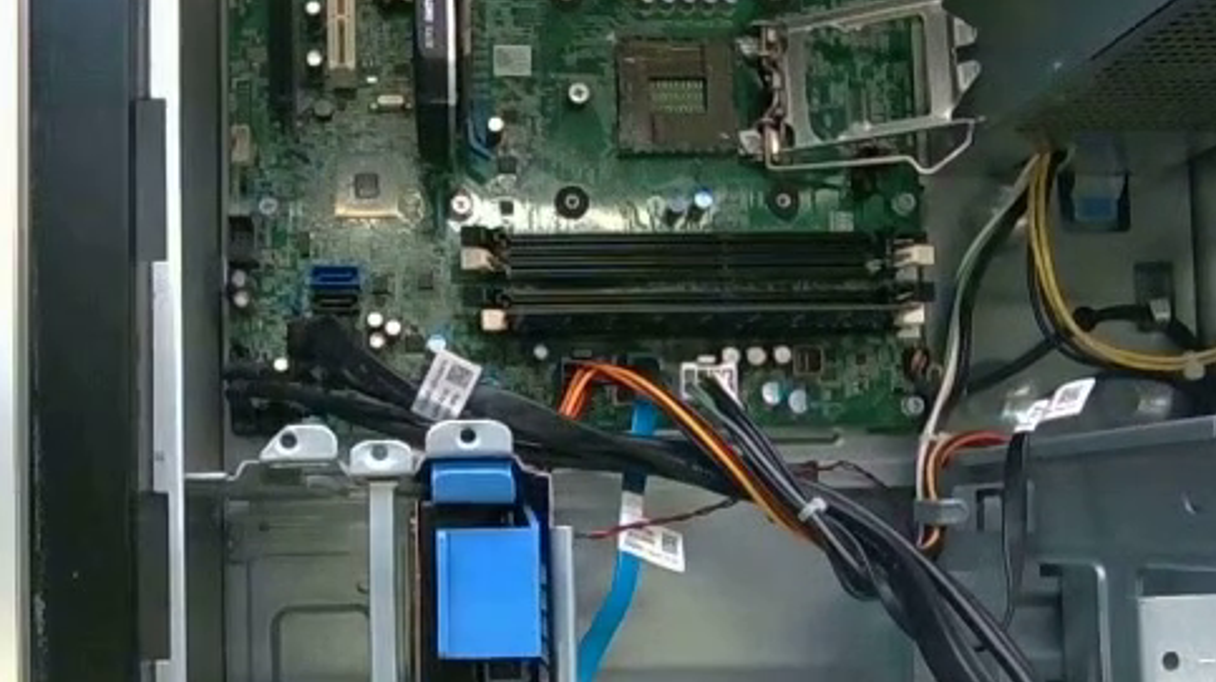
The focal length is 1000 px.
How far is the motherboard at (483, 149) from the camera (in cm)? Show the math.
Physical size ~ 23.1 cm
Edges: (230, 149), (900, 149)
Apparent size = 900 - 230 = 670 px
Depth = focal length * physical size / apparent size = 1000 * 23.1 / 670 = 34.5 cm
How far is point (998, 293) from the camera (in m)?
0.360
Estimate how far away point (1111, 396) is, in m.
0.273
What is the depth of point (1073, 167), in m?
0.355
